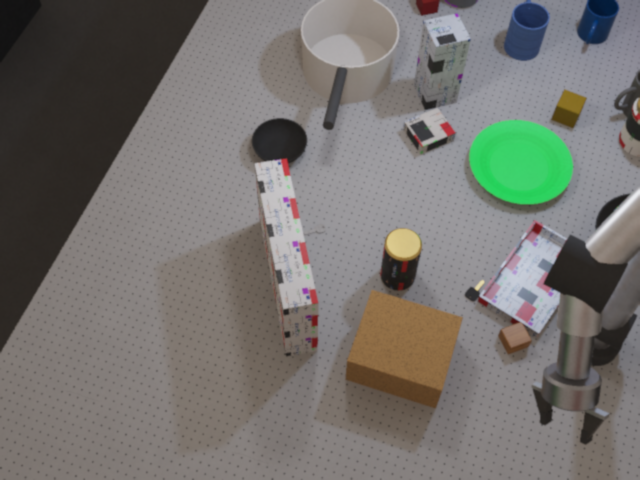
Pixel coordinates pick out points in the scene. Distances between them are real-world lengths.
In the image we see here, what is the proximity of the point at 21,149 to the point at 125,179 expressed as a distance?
3.192ft

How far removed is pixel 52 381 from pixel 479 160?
2.987 feet

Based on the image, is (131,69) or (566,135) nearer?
(566,135)

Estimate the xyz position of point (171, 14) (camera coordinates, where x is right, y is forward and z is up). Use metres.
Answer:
(-0.478, 2.874, 0.726)

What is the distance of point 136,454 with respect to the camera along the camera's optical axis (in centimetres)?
148.7

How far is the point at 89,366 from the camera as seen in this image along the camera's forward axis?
1.566 m

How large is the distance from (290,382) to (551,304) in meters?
0.498

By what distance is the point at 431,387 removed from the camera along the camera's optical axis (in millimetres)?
1463

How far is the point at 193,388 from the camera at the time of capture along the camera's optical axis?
5.075 feet

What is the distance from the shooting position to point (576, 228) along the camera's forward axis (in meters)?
1.719

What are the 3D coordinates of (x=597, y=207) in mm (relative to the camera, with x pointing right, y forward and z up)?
(542, 1744, 63)

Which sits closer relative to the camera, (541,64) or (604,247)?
(604,247)

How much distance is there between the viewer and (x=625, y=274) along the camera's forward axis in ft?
4.455

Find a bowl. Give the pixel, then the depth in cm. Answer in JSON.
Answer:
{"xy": [279, 140], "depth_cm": 181.4}

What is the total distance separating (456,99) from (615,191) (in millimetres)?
371

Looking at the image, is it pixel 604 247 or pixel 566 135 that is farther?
pixel 566 135

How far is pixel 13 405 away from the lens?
5.014 ft

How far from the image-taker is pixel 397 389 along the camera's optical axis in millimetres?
1516

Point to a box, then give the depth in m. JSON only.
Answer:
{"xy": [429, 131], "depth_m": 1.797}
